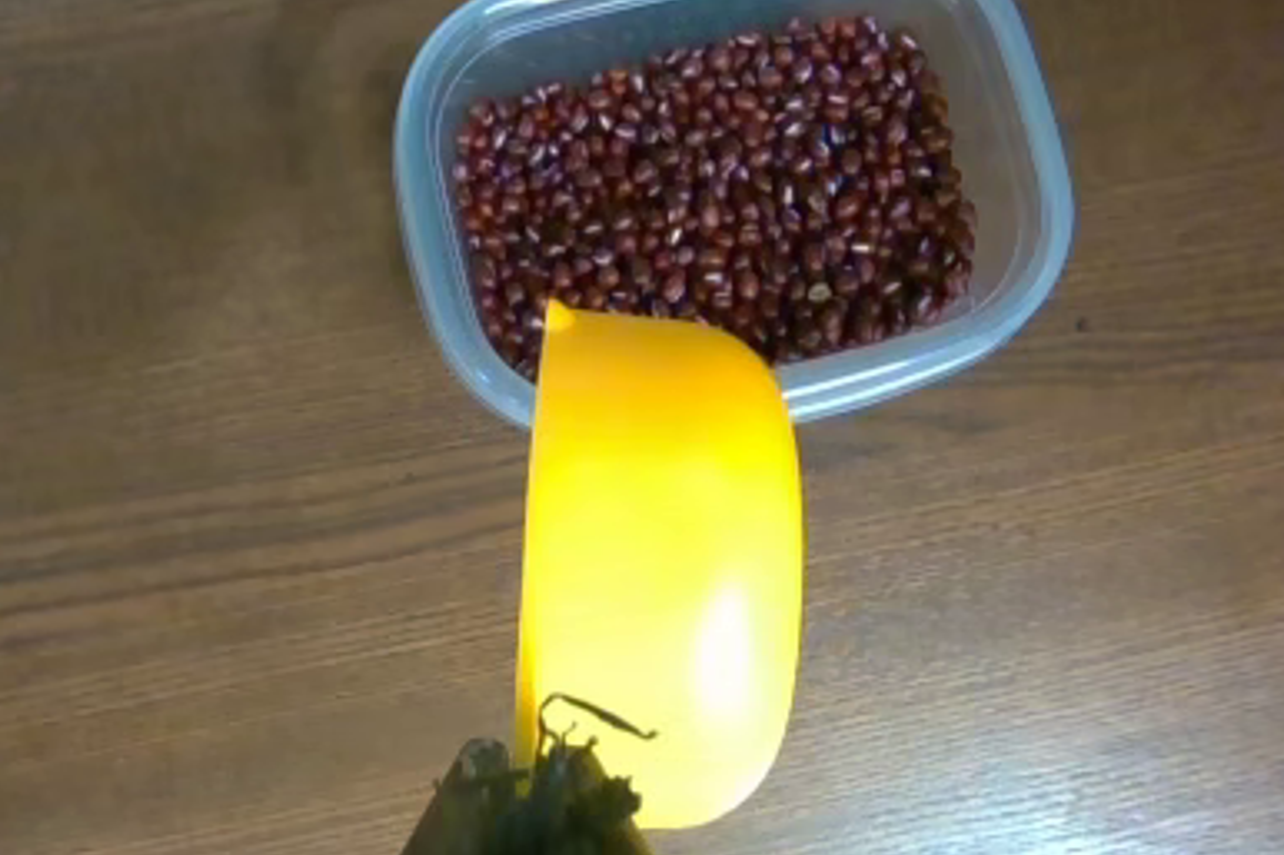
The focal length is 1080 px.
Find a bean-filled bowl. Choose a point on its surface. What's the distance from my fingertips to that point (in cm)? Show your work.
Where the fingertips would meet: pixel (537, 798), depth ≈ 9.5 cm
Bean-filled bowl: pixel (730, 134), depth ≈ 29.5 cm
Ahead = object depth - fingertip depth = 29.5 - 9.5 = 20.0 cm
Right of the fingertips ≈ 5.2 cm
Down from the fingertips ≈ -10.8 cm
Total distance = √(ahead² + right² + down²) = √(20.0² + 5.2² + (-10.8)²) = 23.3 cm
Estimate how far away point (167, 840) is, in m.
0.306
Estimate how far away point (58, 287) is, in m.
0.325
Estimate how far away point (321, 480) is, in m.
0.321
